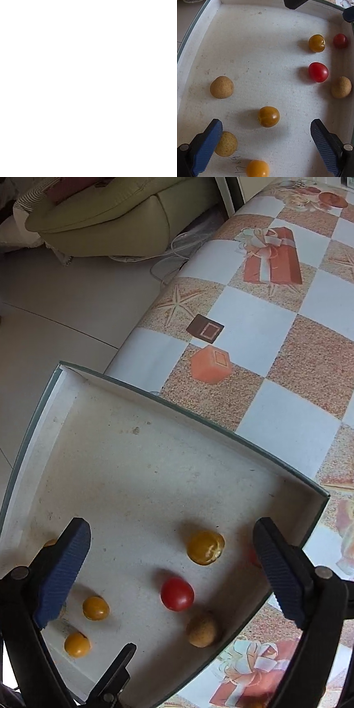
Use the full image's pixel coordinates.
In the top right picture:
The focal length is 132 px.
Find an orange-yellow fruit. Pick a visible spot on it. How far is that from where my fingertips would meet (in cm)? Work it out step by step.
Where the fingertips would meet: at (266, 119), depth: about 13.1 cm
Orange-yellow fruit: at (268, 116), depth: about 12.4 cm
Ahead = object depth - fingertip depth = 12.4 - 13.1 = -0.7 cm
Right of the fingertips: about 0.2 cm
Down from the fingertips: about -0.4 cm
Straight-line distance = sqrt(ahead^2 + right^2 + down^2) = sqrt((-0.7)^2 + 0.2^2 + (-0.4)^2) = 0.8 cm
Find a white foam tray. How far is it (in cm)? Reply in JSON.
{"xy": [243, 30], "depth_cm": 17.0}
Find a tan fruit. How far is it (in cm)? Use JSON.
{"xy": [221, 87], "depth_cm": 12.7}
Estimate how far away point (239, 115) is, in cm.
14.2
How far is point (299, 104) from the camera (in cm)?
14.4
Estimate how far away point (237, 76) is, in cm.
15.3
